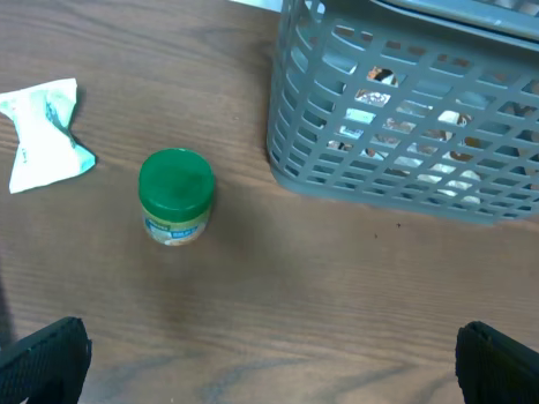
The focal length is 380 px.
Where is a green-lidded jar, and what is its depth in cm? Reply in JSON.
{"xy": [177, 178], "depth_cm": 33.2}
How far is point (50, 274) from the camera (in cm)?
34.5
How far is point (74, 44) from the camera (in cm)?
48.0
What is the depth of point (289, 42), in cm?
29.9
